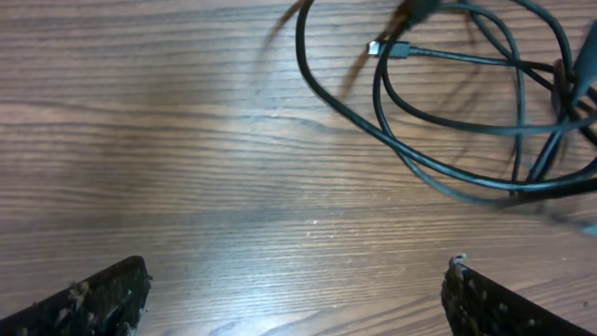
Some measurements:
Operator: What's the depth to the surface at 23,141?
[A] 177 millimeters
[B] 89 millimeters
Robot: A
Operator: Where along the depth axis is the surface at 383,218, counting from the camera?
[A] 252 millimeters
[B] 169 millimeters
Robot: A
Operator: What distance is the surface at 563,259 from the camera at?
[A] 637 millimeters
[B] 321 millimeters
[C] 1267 millimeters
Robot: B
